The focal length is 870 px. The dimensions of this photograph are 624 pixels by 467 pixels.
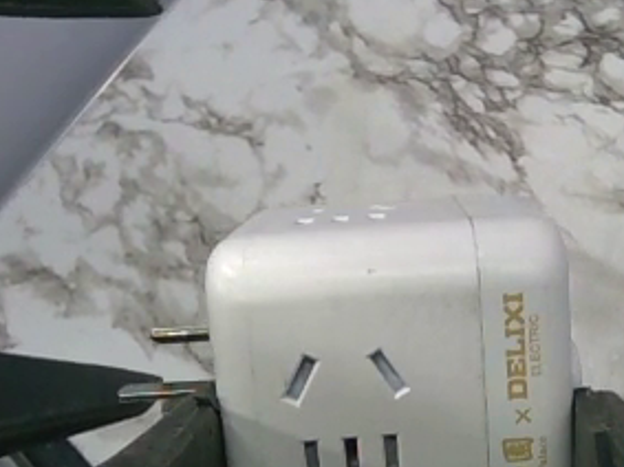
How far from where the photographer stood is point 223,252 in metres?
0.14

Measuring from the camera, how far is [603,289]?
0.42 m

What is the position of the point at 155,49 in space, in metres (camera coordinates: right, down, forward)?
(-0.119, -0.143, 0.718)

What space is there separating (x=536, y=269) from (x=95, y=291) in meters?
0.52

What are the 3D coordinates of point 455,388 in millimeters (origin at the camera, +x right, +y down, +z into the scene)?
(22, 24, 131)

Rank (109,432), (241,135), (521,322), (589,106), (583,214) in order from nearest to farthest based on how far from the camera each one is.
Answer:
(521,322), (583,214), (589,106), (109,432), (241,135)

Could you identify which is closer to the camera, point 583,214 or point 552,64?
point 583,214

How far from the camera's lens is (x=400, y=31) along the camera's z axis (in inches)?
23.27

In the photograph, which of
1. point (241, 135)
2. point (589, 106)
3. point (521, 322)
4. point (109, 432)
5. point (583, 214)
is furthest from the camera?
point (241, 135)

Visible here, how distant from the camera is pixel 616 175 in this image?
454mm

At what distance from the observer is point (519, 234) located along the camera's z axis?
13.1 centimetres

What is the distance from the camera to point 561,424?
0.13 meters

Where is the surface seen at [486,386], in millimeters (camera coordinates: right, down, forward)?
(27, 24, 131)

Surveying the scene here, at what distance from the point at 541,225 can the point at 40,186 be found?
620 mm

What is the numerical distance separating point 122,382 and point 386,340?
112 millimetres

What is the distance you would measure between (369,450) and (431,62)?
0.46m

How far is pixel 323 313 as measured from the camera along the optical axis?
132mm

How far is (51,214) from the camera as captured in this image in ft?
2.23

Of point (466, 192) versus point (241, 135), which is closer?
point (466, 192)

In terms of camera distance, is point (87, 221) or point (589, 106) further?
point (87, 221)

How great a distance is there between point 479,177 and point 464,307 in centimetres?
37.9

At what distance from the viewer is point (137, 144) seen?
67.0 cm

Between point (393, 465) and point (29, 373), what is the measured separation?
0.410ft
